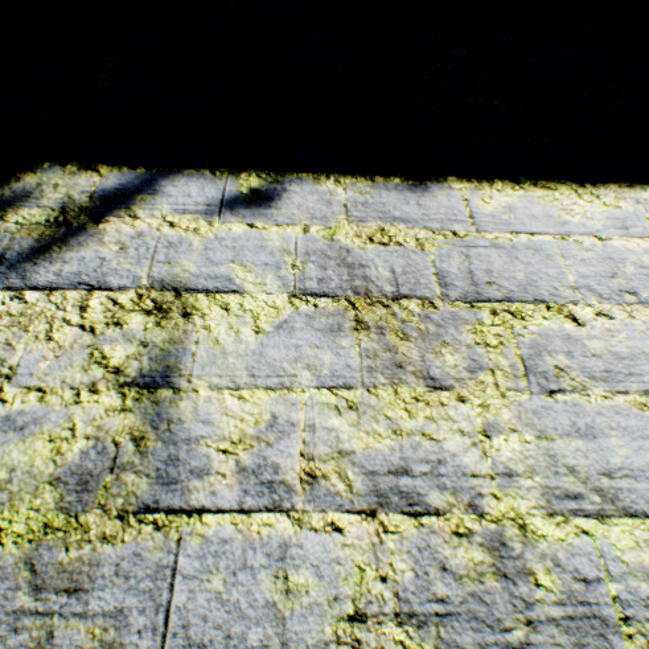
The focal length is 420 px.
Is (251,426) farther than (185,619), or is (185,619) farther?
(251,426)

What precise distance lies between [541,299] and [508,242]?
1.02ft

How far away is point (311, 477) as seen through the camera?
1.27 meters

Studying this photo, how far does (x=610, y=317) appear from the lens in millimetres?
1666

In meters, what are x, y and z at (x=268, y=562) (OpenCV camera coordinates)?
(-0.15, 0.62, 1.15)

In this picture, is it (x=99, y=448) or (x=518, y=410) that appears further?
(x=518, y=410)

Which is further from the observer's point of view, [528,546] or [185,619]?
[528,546]

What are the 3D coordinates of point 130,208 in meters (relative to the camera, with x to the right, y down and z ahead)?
(-0.86, -0.52, 1.83)

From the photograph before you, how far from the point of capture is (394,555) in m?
1.18

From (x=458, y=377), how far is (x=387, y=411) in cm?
29

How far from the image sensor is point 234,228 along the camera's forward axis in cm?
180

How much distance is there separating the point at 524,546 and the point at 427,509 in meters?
0.27

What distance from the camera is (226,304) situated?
1.58 meters

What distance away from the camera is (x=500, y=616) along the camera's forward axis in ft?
3.69

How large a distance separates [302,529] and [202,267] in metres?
1.01

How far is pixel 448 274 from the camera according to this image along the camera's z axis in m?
1.74

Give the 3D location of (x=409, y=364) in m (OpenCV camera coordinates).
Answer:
(0.29, 0.13, 1.50)

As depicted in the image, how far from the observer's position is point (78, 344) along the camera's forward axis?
1.45 meters

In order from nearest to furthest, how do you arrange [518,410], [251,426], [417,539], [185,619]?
1. [185,619]
2. [417,539]
3. [251,426]
4. [518,410]

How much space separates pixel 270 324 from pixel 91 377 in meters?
0.61

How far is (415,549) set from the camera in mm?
1191

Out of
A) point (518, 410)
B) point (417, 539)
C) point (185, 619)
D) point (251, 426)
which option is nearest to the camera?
point (185, 619)

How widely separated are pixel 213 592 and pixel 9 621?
0.48m
